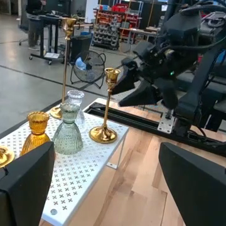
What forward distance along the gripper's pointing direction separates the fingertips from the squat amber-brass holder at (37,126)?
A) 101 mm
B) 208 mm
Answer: B)
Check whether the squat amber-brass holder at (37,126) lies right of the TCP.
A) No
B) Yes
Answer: A)
